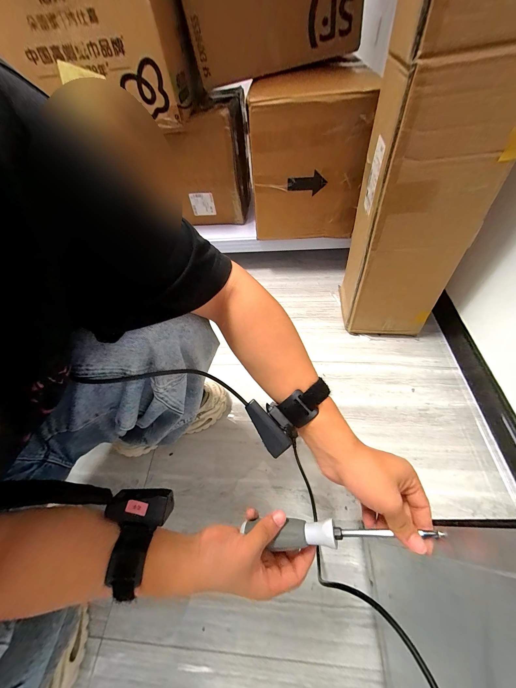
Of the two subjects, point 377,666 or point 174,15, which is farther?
point 174,15

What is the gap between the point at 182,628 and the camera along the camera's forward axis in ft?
1.386

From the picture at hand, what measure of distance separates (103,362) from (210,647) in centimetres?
50.9

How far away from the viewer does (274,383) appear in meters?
0.280

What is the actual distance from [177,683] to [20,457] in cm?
42.7

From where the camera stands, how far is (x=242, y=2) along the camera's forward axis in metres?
0.592

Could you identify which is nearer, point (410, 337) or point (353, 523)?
point (353, 523)

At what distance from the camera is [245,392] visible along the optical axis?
0.665 m

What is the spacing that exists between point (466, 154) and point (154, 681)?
974mm

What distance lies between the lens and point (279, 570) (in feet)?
0.910

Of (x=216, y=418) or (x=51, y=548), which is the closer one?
(x=51, y=548)

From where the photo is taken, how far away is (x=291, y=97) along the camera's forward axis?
54.1 centimetres

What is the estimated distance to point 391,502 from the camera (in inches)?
9.17

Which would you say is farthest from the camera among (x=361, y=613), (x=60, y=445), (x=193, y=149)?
(x=193, y=149)

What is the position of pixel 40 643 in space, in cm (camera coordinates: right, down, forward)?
(-27.7, 38.2, 31.5)

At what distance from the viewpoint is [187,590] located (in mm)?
254

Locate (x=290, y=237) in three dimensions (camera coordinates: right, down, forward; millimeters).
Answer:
(106, -352, 813)

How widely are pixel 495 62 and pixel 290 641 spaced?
893 mm

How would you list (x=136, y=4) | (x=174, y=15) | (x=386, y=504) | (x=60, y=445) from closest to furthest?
(x=386, y=504) < (x=60, y=445) < (x=136, y=4) < (x=174, y=15)

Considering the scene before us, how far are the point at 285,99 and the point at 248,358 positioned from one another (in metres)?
0.613

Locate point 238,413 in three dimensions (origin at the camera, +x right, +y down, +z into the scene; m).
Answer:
(-0.050, 0.179, 0.630)

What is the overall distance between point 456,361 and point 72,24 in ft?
3.801

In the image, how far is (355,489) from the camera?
24.5 cm
